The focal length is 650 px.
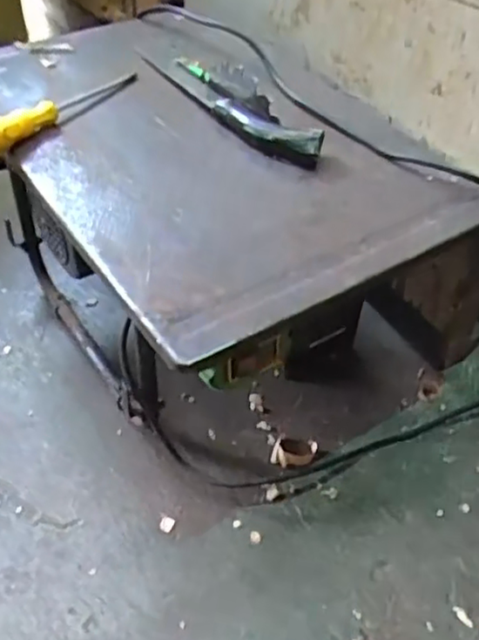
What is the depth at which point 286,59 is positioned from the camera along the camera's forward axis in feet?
2.403

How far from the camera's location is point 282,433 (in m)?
0.664

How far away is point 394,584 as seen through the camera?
56.2cm

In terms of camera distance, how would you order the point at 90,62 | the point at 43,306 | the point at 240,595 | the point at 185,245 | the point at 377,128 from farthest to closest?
the point at 43,306 → the point at 90,62 → the point at 377,128 → the point at 240,595 → the point at 185,245

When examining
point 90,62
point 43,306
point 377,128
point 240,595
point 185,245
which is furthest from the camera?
point 43,306

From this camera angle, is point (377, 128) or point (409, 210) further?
point (377, 128)

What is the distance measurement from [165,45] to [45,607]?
1.849ft

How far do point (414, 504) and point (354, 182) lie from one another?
30.4 centimetres

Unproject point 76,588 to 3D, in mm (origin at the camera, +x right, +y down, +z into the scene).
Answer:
(-138, 228, 551)

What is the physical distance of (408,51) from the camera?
1.859ft

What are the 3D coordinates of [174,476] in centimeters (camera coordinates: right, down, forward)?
(-6.2, 15.0, 62.5)

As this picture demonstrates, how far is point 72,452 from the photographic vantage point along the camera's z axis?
639 mm

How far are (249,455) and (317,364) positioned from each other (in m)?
0.128

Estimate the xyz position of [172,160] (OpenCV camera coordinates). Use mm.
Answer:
(-59, -139, 570)

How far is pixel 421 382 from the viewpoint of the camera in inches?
28.20

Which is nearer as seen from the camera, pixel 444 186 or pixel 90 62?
pixel 444 186

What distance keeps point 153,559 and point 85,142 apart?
36.9cm

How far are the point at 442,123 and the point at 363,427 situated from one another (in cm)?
30.3

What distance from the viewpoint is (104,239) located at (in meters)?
0.495

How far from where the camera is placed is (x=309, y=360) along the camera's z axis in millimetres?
700

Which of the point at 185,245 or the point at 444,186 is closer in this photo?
the point at 185,245

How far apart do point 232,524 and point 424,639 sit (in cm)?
18.7

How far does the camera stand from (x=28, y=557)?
56.7 cm
